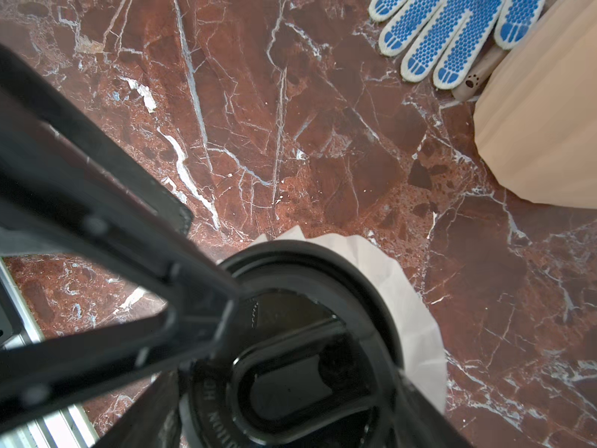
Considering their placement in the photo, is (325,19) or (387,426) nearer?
(387,426)

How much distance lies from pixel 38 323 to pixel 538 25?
0.536m

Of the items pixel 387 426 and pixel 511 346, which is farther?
pixel 511 346

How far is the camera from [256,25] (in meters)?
0.278

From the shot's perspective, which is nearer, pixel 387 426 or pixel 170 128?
pixel 387 426

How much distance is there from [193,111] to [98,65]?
125 mm

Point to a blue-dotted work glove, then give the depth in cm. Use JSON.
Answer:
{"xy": [452, 43], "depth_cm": 27.8}

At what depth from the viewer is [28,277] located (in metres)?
0.260

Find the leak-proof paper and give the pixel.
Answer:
(413,310)

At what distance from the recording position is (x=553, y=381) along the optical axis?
273 mm

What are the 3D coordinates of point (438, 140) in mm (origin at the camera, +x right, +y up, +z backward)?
(146, 82, -279)

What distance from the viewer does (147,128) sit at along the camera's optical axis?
270 mm

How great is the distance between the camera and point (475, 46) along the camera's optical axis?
27.5 centimetres

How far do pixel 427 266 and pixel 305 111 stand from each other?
0.656ft

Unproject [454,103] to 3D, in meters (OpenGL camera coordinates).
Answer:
(0.164, 0.119, -0.281)

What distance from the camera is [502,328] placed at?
0.896 feet

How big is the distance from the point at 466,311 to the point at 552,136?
0.532 feet

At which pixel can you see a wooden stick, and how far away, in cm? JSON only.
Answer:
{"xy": [479, 77], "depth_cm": 27.4}

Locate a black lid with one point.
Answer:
(316,264)

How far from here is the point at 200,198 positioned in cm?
26.9

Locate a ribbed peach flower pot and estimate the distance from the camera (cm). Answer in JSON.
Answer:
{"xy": [568, 135], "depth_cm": 18.2}

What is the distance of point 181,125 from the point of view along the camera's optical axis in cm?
27.1
